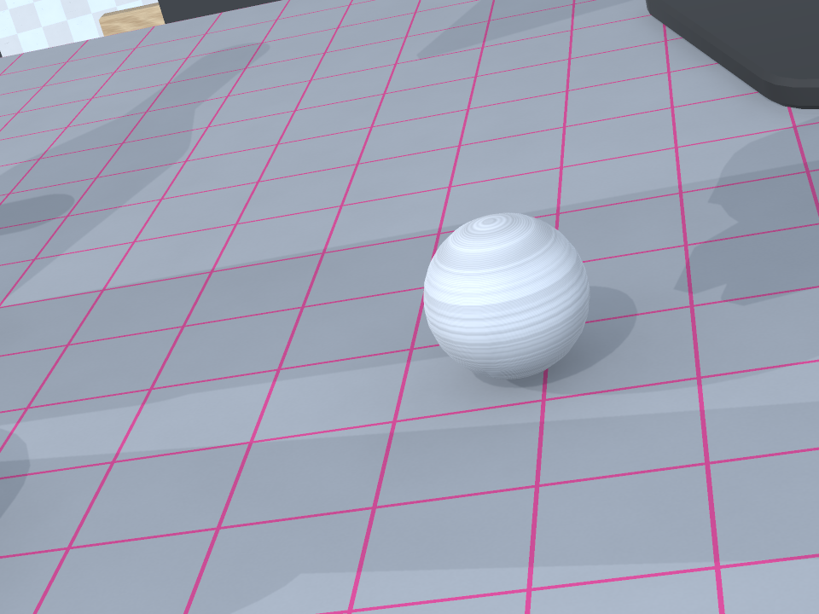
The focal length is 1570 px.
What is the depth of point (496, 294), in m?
0.357
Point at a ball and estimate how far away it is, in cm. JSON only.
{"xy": [506, 296], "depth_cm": 35.7}
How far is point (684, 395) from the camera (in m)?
0.356
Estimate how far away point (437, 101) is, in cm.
58.5
